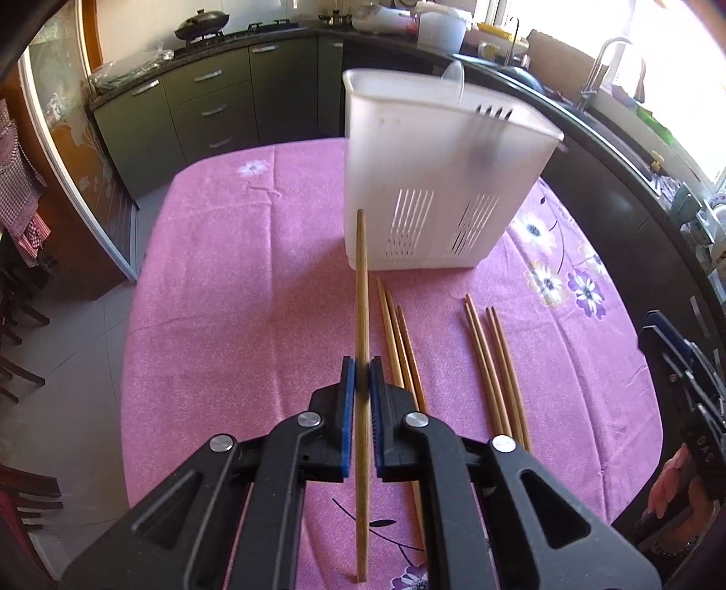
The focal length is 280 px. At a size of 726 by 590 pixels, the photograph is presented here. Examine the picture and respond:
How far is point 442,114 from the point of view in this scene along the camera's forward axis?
118 mm

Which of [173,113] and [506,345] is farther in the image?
[173,113]

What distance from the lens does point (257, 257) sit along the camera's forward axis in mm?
250

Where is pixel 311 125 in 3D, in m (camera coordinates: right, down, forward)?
(-0.323, -1.125, 1.561)

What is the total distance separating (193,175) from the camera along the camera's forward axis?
31.9 centimetres

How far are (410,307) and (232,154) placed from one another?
1.113ft

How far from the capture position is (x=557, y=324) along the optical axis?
0.772ft

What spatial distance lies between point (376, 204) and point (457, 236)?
0.254 feet

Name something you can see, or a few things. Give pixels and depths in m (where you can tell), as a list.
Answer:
- white slotted utensil holder (431,181): 0.161 m
- single wooden chopstick (361,290)
- fork (496,115)
- spoon (453,79): 0.140 m

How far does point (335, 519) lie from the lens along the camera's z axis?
0.145 meters

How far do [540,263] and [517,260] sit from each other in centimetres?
3.7

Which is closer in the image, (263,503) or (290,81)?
(263,503)

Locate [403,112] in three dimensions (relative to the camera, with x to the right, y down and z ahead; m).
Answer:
(0.021, -0.093, 0.117)

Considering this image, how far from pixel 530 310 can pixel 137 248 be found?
1.640 meters

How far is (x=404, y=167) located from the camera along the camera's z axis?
0.151 meters

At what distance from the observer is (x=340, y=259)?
0.254 metres

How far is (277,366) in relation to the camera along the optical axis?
20.0 centimetres

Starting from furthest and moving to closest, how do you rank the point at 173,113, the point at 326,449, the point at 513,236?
the point at 173,113, the point at 513,236, the point at 326,449
